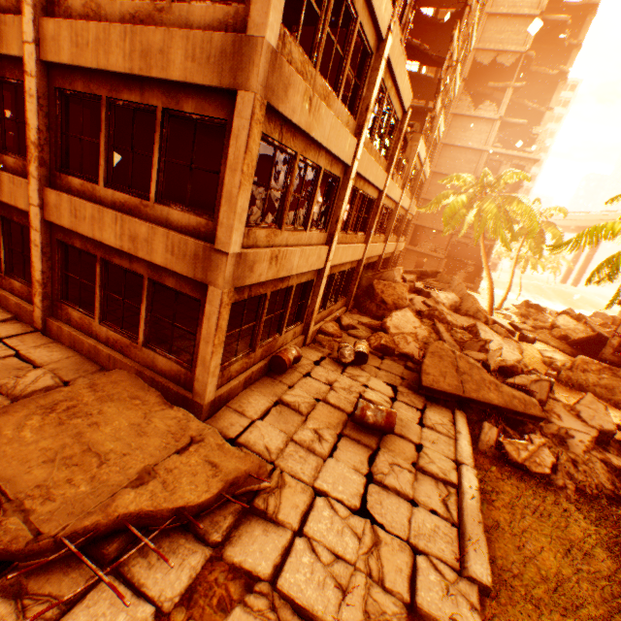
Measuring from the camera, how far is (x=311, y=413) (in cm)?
725

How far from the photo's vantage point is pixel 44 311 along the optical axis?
7535mm

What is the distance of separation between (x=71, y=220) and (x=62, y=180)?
2.91 feet

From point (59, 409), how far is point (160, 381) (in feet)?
5.69

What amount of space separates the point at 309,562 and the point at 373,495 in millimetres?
1758

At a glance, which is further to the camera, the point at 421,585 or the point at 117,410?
the point at 117,410

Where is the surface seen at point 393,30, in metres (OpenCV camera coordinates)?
(2.20, -7.41, 8.22)

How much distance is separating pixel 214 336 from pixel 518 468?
7888mm

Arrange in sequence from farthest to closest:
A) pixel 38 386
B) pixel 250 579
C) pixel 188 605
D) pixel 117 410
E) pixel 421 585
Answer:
1. pixel 38 386
2. pixel 117 410
3. pixel 421 585
4. pixel 250 579
5. pixel 188 605

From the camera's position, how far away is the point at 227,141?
4898mm

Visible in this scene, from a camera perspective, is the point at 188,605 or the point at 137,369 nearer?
the point at 188,605

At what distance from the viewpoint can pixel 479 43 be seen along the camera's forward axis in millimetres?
33219

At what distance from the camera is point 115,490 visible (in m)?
4.01

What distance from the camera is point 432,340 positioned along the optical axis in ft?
41.1

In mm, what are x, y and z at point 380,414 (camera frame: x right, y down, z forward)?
(1554, 2304, 6859)

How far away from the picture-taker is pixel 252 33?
4.28 meters

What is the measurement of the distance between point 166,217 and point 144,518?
4.72 m

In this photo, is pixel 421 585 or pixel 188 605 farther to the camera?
pixel 421 585

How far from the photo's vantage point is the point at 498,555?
526cm

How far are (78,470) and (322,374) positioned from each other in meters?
6.06

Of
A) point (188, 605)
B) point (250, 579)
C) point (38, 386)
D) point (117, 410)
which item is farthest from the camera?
point (38, 386)

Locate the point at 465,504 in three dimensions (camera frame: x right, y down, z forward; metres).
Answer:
(2.89, 3.61, 5.79)

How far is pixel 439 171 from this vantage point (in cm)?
3678
